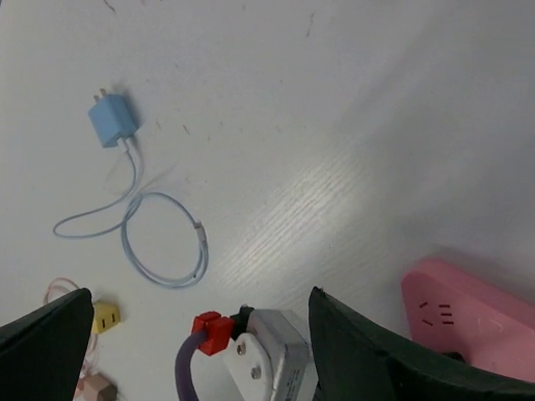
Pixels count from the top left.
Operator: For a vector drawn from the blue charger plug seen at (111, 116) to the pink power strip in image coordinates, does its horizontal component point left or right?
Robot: right
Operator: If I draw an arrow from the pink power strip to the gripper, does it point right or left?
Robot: left
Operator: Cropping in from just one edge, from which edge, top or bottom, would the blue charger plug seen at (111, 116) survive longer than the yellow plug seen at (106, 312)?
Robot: bottom
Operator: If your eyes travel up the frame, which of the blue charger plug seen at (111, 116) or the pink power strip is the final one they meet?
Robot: the blue charger plug
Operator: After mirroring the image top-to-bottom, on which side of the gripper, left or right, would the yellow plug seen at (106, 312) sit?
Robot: left
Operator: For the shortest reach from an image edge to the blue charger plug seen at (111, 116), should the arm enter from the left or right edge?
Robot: left
